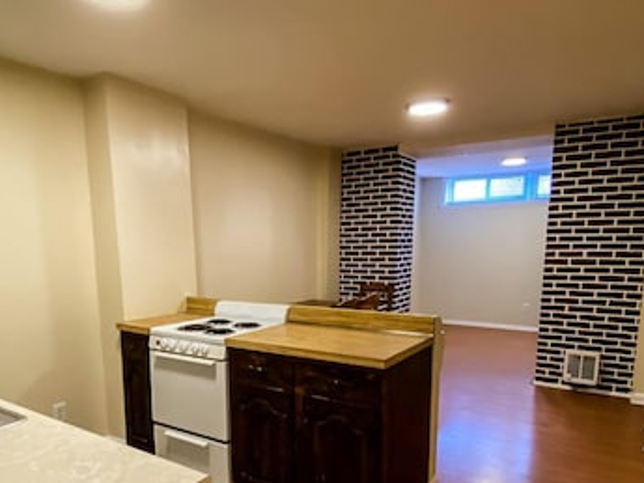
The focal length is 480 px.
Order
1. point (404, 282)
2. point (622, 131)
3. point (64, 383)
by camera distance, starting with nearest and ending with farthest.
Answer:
point (64, 383) → point (622, 131) → point (404, 282)

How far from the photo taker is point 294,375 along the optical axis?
7.18 feet

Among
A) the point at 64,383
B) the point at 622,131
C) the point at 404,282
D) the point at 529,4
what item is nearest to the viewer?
the point at 529,4

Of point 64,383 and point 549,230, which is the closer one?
point 64,383

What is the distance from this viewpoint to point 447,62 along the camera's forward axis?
2864 millimetres

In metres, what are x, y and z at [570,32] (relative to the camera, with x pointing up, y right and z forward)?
(0.93, 1.14, 2.56)

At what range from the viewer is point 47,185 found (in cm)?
273

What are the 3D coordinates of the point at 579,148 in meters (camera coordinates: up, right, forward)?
(0.72, 2.12, 4.41)

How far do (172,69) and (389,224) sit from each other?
293 cm

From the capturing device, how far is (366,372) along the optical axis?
2.00 m

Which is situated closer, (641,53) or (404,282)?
(641,53)

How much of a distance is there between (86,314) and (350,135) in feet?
9.37

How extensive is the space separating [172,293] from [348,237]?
259 cm

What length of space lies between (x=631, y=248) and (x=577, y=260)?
15.1 inches

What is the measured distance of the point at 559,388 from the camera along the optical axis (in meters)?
4.42

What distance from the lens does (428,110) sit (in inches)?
150

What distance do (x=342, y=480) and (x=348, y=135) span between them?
10.9 ft

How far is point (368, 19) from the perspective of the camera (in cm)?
233

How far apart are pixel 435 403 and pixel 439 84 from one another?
1.95 m

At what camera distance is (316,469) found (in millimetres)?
2144

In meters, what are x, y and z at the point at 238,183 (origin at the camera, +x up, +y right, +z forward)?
(0.46, -0.74, 4.21)

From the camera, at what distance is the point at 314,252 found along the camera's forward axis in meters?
5.32
